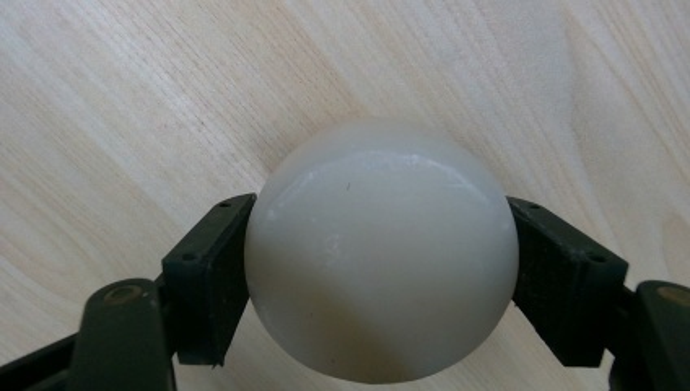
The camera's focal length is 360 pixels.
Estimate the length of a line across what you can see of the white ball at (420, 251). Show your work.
Actual span ≈ 6.2 cm
Opposite edges: (246, 251), (516, 251)
Span in pixels = 516 - 246 = 270 px
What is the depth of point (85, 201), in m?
0.131
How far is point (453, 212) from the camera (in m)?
0.074
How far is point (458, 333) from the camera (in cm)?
8.1
